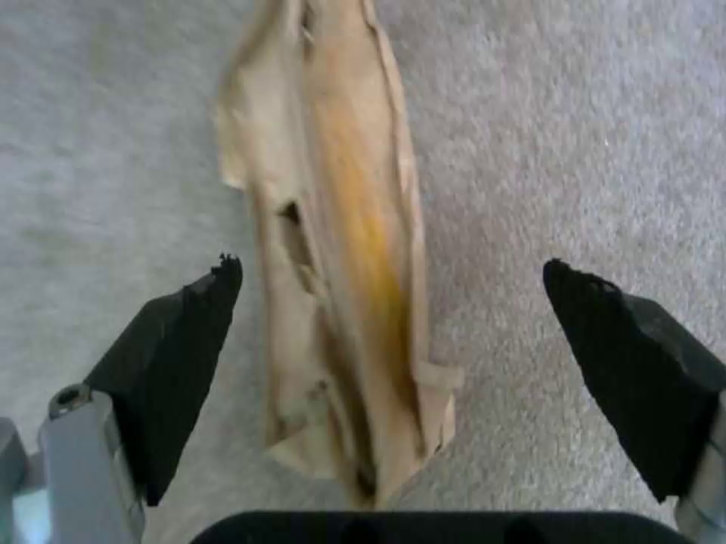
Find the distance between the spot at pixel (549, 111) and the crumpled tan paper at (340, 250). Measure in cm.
Just about 15 cm.
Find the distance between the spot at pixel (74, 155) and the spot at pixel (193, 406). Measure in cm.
Just about 13 cm.
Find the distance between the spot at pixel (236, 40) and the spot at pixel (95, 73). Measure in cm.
Just about 7 cm.
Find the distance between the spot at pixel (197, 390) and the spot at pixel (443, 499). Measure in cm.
Just about 13 cm.
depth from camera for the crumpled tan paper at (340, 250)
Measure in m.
That's 0.14 m.
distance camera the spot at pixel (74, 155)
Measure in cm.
It's 17 cm away.
